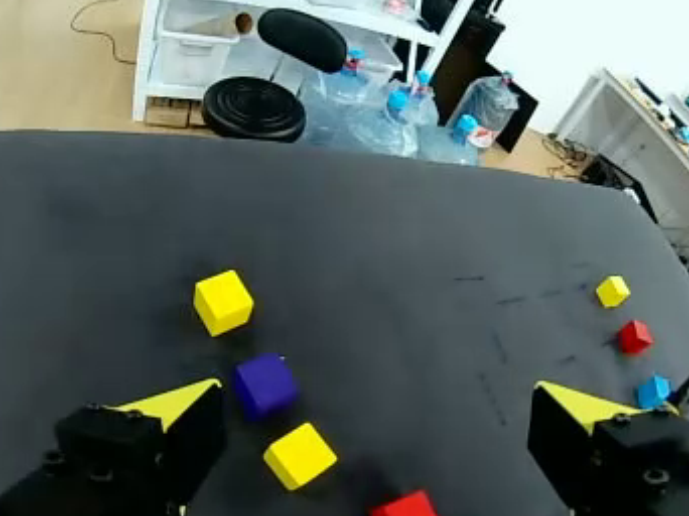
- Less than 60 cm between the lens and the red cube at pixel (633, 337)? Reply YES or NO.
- YES.
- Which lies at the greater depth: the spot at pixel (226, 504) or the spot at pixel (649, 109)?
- The spot at pixel (649, 109).
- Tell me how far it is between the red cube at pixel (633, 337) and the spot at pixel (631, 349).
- 1.9 cm.
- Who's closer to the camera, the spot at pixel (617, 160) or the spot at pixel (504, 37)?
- The spot at pixel (504, 37).
